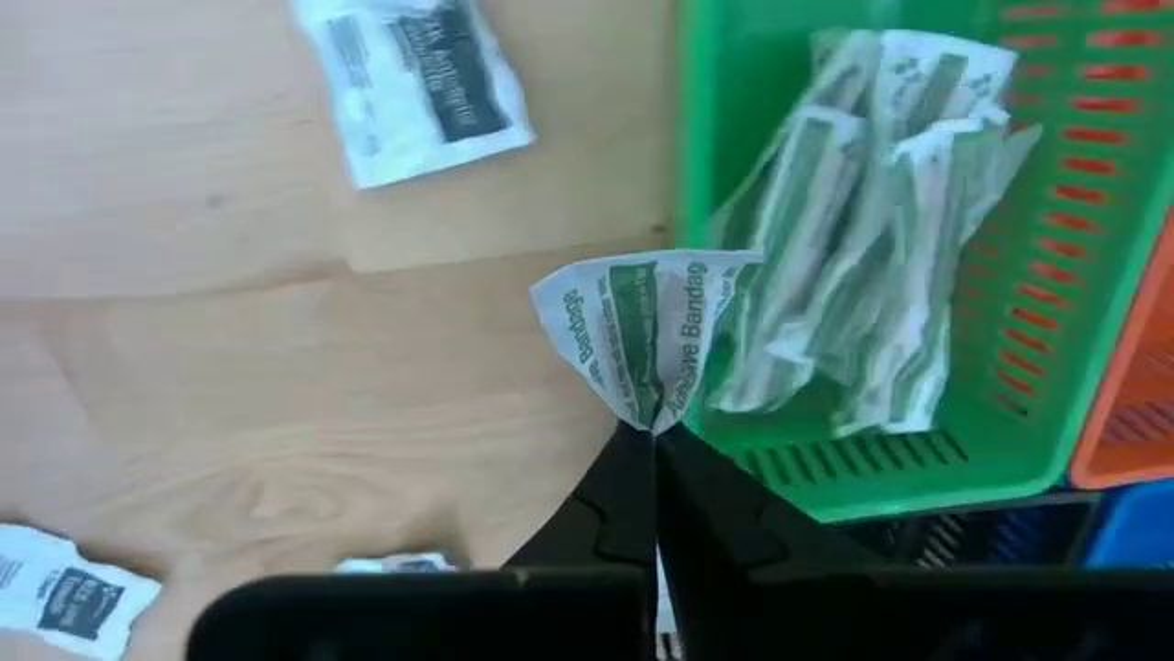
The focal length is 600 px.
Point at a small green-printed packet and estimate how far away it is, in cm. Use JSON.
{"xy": [820, 156], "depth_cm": 14.8}
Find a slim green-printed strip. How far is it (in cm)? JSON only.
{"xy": [633, 342], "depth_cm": 10.8}
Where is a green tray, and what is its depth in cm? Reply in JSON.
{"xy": [1061, 246], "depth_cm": 15.5}
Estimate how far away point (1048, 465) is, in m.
0.17
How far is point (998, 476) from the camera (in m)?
0.17
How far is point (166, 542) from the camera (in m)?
0.20
